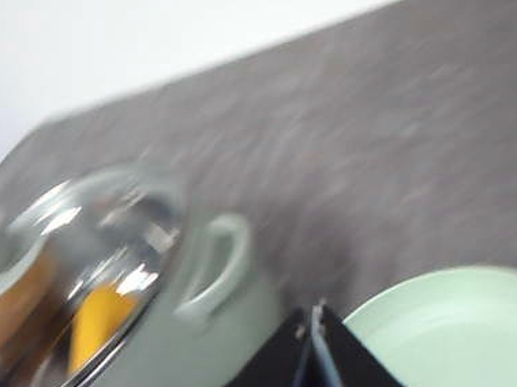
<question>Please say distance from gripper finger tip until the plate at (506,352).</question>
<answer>approximately 0.263 meters</answer>
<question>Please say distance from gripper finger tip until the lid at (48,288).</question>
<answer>approximately 0.409 meters</answer>
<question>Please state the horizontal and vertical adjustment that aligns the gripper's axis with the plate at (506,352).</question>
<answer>right 0.115 meters / down 0.140 meters</answer>
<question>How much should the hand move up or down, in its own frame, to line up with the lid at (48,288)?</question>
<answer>down 0.165 meters</answer>
